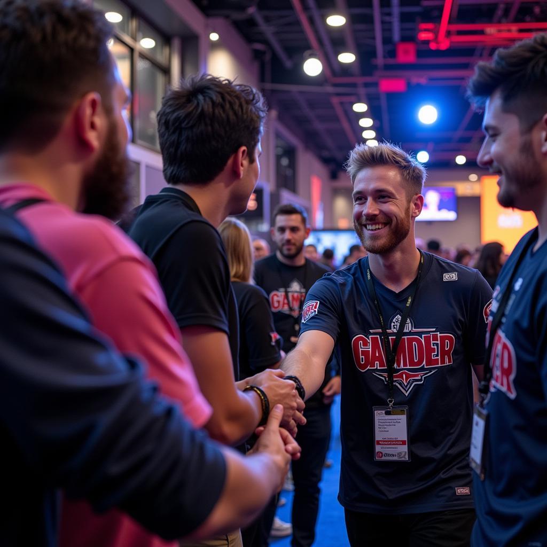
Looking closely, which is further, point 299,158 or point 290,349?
point 299,158

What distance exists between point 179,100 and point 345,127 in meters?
15.9

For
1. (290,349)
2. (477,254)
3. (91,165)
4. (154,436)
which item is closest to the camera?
(154,436)

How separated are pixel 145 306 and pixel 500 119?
1.00 meters

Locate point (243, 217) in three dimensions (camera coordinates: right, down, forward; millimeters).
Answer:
(-495, -925, 10414)

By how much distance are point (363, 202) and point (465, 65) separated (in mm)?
10316

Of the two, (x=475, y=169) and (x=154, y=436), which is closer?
(x=154, y=436)

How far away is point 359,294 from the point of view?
7.98ft

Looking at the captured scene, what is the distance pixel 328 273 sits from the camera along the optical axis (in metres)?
2.64

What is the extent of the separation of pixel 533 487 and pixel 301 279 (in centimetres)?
331

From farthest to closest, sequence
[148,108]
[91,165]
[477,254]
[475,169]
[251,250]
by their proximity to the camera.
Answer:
[475,169], [477,254], [148,108], [251,250], [91,165]

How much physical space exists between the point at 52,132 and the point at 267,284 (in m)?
3.75

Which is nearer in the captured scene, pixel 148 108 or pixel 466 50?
pixel 148 108

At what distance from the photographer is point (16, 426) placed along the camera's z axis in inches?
28.4

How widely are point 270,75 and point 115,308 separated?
1219cm

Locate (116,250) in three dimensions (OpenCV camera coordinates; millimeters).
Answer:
(-213, -31, 859)

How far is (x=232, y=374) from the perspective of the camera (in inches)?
53.7

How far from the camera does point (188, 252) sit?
4.66 feet

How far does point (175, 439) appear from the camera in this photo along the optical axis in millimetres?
818

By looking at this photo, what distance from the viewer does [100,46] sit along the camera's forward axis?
972 mm

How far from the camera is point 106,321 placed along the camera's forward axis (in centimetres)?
86

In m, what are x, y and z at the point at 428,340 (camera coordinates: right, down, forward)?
(0.56, 0.24, 2.28)

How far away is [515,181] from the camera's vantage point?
1.42 metres
